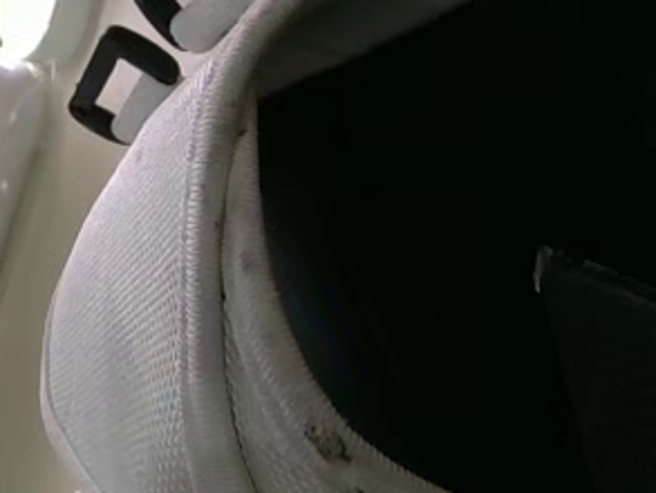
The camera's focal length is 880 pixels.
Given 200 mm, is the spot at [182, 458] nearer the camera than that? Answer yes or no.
Yes.
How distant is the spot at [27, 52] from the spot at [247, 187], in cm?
Around 32.7 cm, point to point.
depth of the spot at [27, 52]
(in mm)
About 388 mm.
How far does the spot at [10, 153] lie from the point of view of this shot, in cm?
The camera is 38.5 cm from the spot at [10, 153].
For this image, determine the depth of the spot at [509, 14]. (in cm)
11.4 cm.
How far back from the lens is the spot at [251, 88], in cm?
About 10.1 cm.
